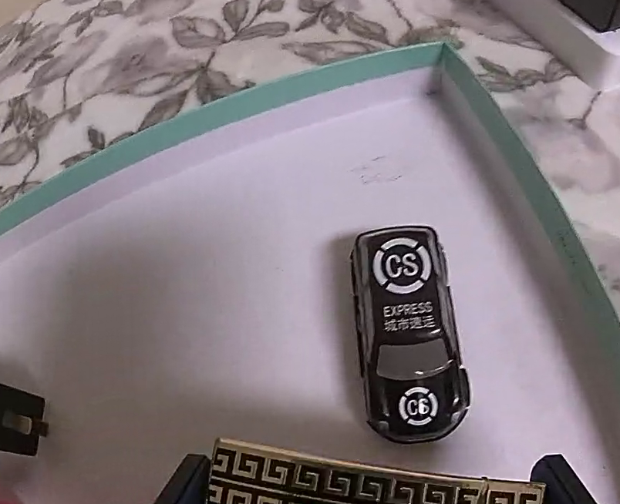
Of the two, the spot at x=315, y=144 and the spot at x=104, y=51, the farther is the spot at x=104, y=51.
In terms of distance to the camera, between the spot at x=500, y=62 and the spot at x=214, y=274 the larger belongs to the spot at x=500, y=62.
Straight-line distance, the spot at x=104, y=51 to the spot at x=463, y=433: 31.3 cm.
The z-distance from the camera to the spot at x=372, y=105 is 20.9 cm.
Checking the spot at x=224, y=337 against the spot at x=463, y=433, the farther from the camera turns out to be the spot at x=224, y=337.
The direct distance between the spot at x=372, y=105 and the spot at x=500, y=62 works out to 7.6 cm.
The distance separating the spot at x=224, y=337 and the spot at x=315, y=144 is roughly 9.2 cm.
